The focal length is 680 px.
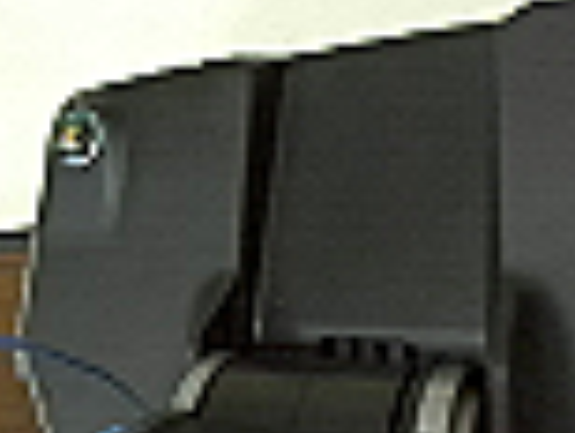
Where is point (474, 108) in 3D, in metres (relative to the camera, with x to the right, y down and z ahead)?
(0.135, -0.079, 0.491)

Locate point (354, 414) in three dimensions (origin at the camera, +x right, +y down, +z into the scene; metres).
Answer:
(0.036, 0.105, 0.364)

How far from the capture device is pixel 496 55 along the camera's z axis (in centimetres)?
45.0

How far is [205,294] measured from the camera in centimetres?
52.2

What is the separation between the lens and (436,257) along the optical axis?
1.560 feet

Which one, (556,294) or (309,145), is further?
(309,145)

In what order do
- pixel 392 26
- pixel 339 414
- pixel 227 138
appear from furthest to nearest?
pixel 392 26 → pixel 227 138 → pixel 339 414

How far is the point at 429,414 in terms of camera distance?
0.351 meters

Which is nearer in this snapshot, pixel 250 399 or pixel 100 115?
pixel 250 399

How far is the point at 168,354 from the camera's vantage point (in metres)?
0.531

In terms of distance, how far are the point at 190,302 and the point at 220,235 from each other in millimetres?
58

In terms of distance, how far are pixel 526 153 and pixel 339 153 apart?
15.4 centimetres

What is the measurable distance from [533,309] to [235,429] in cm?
18.9

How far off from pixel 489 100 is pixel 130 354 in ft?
1.118

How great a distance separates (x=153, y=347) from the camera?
541 millimetres

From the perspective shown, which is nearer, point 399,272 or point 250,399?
point 250,399

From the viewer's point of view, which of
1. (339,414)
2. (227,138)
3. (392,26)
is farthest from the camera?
(392,26)

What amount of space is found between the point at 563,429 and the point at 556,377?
0.029 meters

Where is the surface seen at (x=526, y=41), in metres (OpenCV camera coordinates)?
(0.156, -0.115, 0.442)

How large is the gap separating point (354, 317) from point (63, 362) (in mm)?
256

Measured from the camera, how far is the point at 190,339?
0.520 m

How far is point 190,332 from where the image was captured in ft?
1.712

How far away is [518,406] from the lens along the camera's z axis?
400mm
